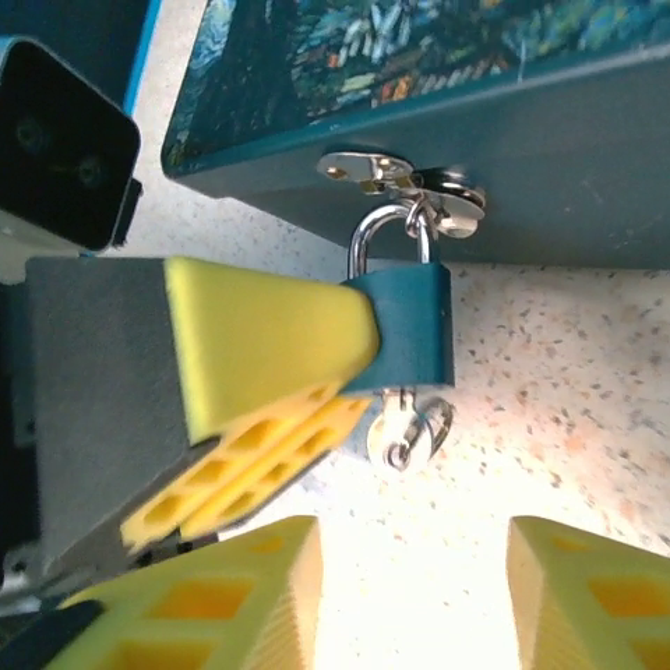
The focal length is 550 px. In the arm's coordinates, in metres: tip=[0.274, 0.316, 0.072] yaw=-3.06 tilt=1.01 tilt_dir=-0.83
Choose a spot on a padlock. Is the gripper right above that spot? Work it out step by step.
Padlock: pixel (409, 296)
Going straight down, the gripper lands at: (588, 526)
Error right in the image ~ -0.003 m
Error up in the image ~ 0.046 m
Image right, in the arm's axes = (cos(yaw), sin(yaw)) = (cos(-3.06), sin(-3.06)) = (-0.997, -0.082)
Image up, in the arm's axes = (-sin(yaw), cos(yaw)) = (0.082, -0.997)
Move = error right * image right + error up * image up = -0.003 * (-0.997, -0.082) + 0.046 * (0.082, -0.997) = (0.007, -0.046) m
Target = tip + move = (0.274, 0.316) + (0.007, -0.046) = (0.281, 0.270) m
Distance to move = sqrt(0.007**2 + (-0.046)**2) = 0.047 m
Lined up (within 0.02 m)? 0.047 >= 0.02, so no
